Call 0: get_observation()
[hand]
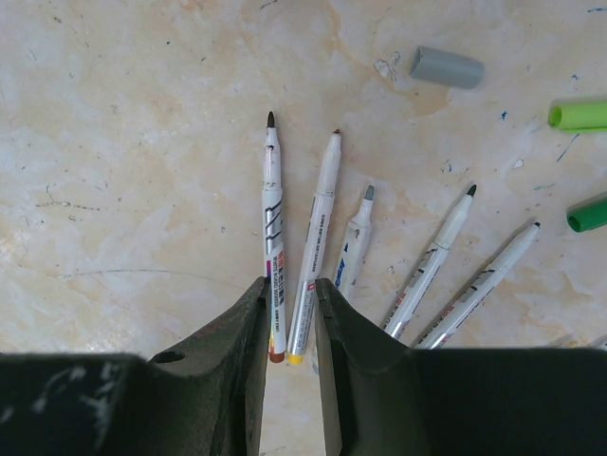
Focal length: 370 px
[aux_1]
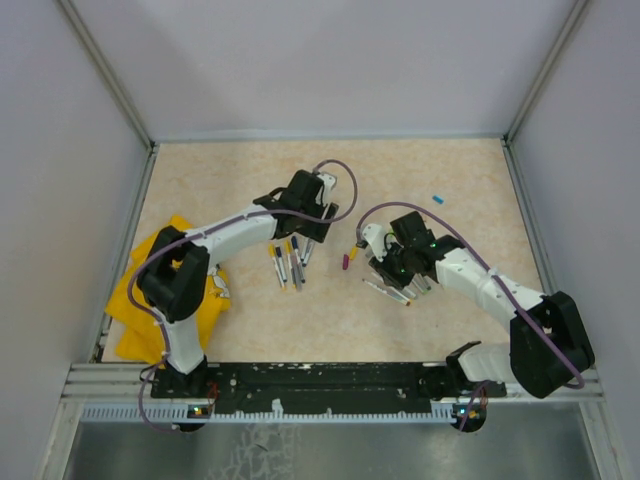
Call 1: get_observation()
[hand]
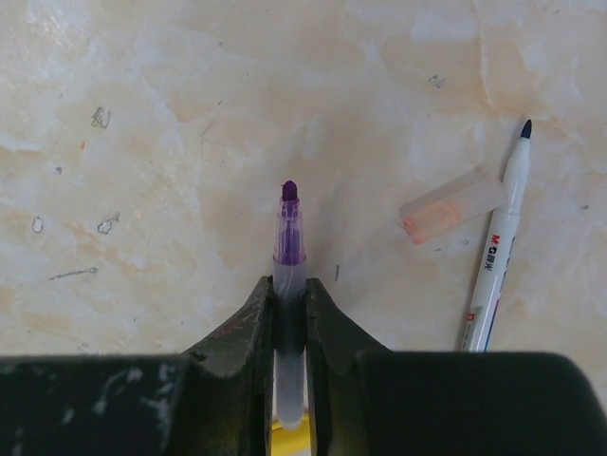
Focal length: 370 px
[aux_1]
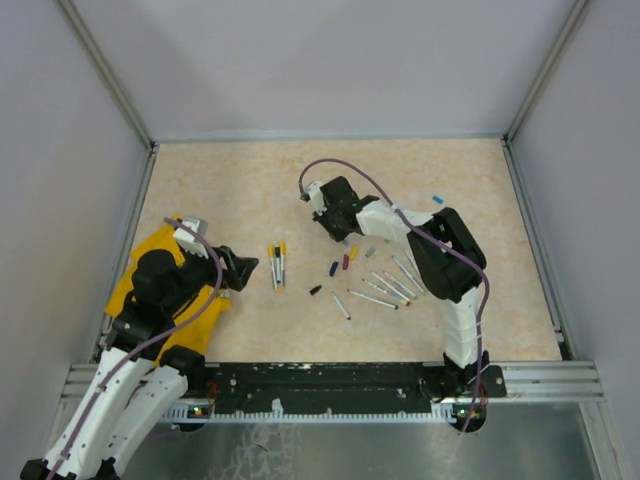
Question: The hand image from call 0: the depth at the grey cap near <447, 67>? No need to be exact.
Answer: It's roughly 161 millimeters from the lens.

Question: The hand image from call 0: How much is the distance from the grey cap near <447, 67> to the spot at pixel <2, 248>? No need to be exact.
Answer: Around 240 millimeters.

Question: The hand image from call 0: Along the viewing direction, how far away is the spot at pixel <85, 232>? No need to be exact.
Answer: The depth is 194 millimeters.

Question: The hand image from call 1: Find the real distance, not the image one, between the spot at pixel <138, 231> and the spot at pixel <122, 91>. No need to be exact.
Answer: Around 50 millimeters, point to point.

